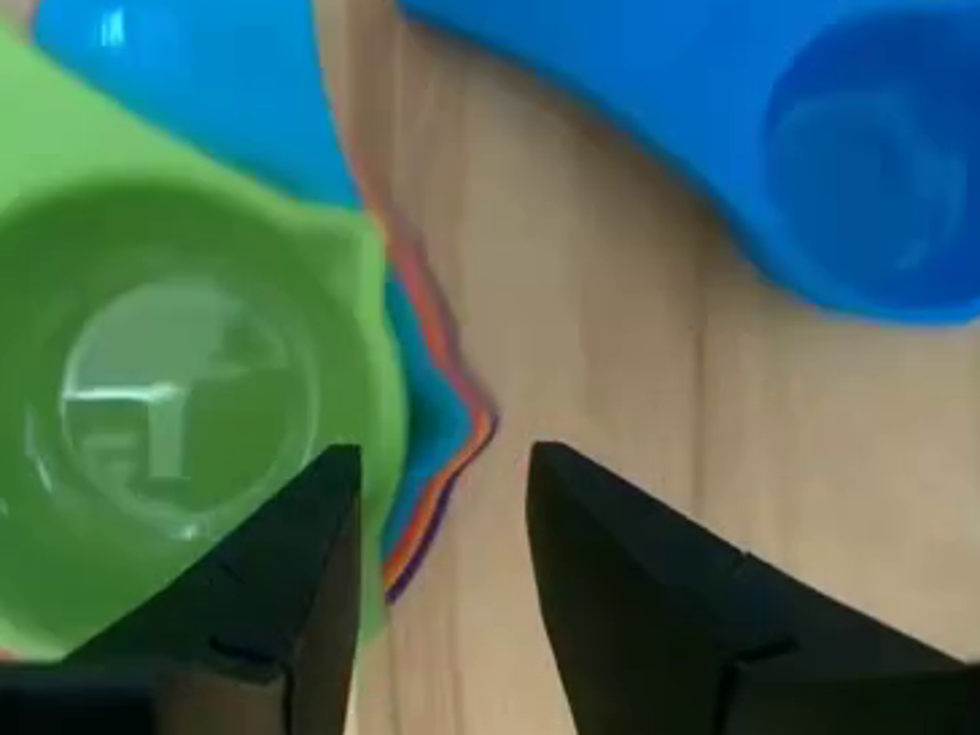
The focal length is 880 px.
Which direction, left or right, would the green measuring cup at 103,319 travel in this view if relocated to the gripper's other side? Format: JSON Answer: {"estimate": "right"}
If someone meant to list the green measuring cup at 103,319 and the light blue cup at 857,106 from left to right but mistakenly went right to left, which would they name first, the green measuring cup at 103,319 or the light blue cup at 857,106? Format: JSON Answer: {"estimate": "the light blue cup"}
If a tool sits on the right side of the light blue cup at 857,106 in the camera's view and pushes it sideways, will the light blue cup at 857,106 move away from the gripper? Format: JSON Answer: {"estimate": "no"}
